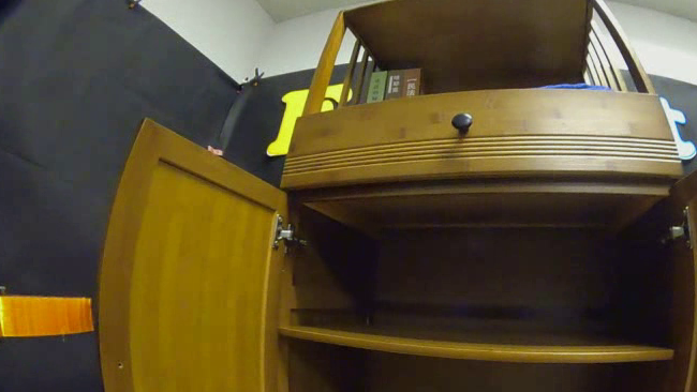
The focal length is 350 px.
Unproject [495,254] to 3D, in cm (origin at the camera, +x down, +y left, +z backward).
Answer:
(14.4, -33.1, -71.1)

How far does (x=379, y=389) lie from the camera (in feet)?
2.241

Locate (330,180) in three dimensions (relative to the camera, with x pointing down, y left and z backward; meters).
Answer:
(-0.026, 0.026, -0.491)

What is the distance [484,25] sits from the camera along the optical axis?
2.333ft

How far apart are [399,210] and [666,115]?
0.455 metres

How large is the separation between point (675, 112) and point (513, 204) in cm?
100.0

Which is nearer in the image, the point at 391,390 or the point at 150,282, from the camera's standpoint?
the point at 150,282

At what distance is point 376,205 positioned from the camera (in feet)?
1.789

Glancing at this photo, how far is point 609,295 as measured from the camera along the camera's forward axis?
55.7 cm

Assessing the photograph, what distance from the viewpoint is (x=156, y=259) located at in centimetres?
30.3

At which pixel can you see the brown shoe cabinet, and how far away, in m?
(479,141), 0.414 m

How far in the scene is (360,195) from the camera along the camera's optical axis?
0.485 metres

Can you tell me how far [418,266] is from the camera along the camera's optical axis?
30.72 inches

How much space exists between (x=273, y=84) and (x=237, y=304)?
114.1 cm

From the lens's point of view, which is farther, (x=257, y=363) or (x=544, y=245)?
(x=544, y=245)

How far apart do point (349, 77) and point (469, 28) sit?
0.329 metres

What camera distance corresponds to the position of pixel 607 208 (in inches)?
15.63
